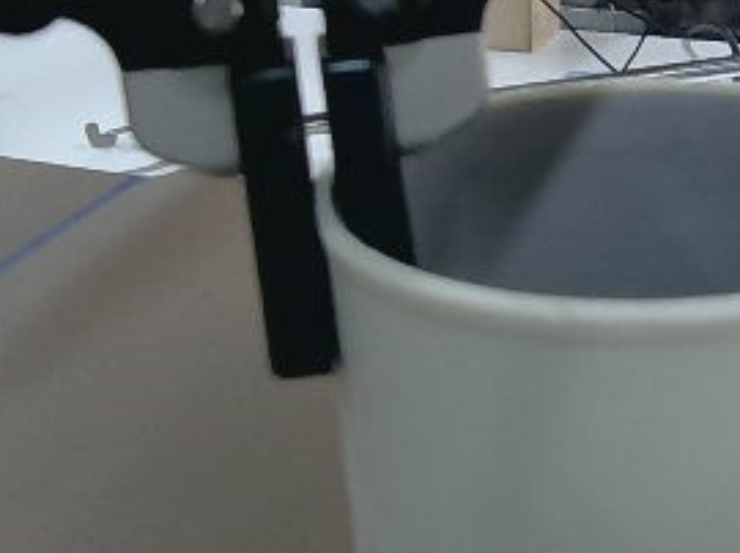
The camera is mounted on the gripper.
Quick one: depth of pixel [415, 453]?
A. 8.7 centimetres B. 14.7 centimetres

B. 14.7 centimetres

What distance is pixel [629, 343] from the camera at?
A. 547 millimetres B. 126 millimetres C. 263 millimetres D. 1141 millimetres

B. 126 millimetres

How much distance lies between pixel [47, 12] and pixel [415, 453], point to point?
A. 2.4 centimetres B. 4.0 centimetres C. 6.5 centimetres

C. 6.5 centimetres

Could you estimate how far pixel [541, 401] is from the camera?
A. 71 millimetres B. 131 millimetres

B. 131 millimetres

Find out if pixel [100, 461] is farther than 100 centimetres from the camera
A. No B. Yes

A. No

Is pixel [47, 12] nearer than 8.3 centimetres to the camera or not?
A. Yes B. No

B. No

